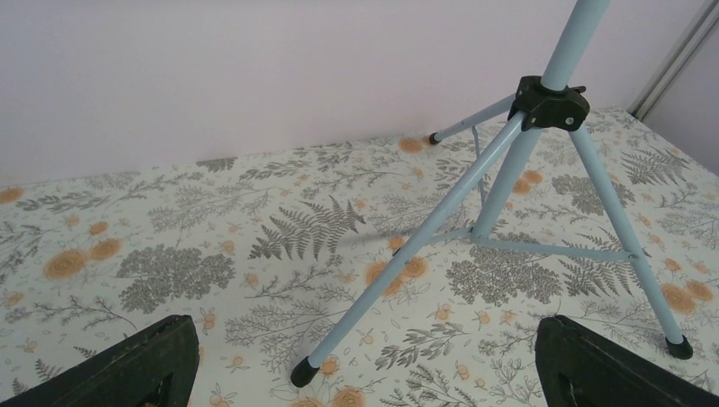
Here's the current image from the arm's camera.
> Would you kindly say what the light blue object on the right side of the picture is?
A tripod stand
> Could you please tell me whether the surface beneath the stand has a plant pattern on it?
Yes, it is decorated with leaves and flowers.
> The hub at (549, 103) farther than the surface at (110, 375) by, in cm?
~21.7 cm
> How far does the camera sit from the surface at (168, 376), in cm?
~8.2 cm
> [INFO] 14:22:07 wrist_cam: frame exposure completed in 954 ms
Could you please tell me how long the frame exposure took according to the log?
The log says the frame exposure took 954 ms.
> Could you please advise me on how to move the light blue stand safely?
Grip it firmly by its central pole and lift it upright, keeping its legs clear of anything nearby.
